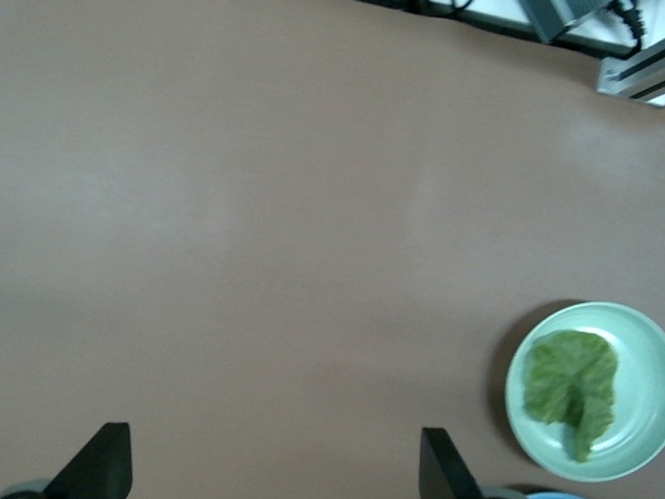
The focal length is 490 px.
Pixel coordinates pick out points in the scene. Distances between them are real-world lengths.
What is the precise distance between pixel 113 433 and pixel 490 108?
0.537 m

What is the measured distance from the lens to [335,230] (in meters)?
0.551

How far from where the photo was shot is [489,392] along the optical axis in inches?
22.13

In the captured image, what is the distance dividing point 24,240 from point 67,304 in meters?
0.085

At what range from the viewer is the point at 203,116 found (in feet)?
1.778

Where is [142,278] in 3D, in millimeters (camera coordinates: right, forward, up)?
(-210, 533, -32)

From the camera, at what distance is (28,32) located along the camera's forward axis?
0.528 metres

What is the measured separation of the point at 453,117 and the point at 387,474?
0.409 metres

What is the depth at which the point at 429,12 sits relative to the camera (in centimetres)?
56.3

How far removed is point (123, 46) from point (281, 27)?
0.575ft

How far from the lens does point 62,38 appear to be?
53.1 centimetres

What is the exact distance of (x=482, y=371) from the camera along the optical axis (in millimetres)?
562

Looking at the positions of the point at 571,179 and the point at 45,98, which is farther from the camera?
the point at 571,179

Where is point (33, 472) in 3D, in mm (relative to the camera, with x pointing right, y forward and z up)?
(-332, 518, -248)

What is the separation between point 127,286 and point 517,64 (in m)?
0.504

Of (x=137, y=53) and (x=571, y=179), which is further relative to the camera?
(x=571, y=179)

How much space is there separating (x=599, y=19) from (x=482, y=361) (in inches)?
15.74

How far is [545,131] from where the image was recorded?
0.573 m

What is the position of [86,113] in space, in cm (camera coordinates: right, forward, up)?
(-27.1, 53.2, 15.0)

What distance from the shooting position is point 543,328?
556mm
